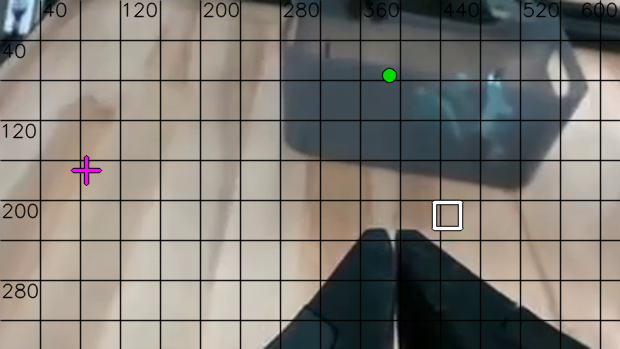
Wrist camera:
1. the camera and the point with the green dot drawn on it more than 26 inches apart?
no
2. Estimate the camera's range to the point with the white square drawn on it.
15.1 inches
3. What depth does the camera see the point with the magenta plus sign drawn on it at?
14.9 inches
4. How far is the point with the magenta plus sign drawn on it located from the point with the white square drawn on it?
8.8 inches
